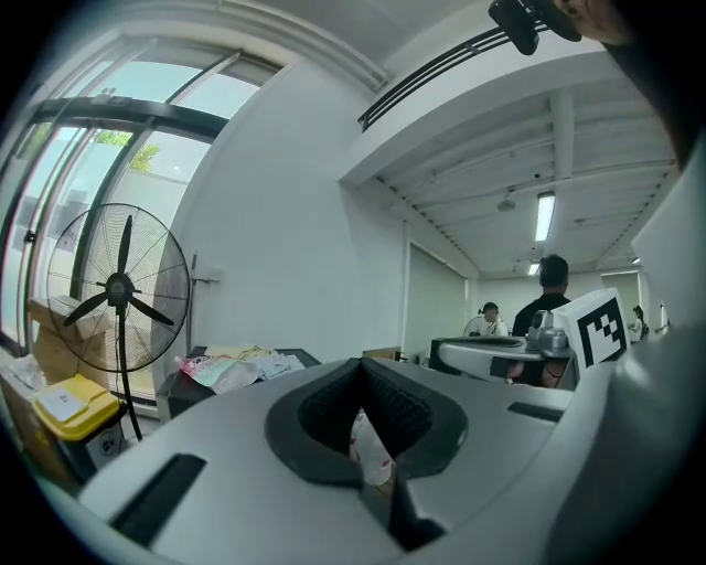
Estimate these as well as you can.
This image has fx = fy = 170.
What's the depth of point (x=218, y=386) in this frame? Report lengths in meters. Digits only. 0.34
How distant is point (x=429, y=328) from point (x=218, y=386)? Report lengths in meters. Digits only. 3.21
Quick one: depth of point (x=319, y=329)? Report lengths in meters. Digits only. 1.34
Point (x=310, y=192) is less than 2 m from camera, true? Yes
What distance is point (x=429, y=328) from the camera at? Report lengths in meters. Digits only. 2.93
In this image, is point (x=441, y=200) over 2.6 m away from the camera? No
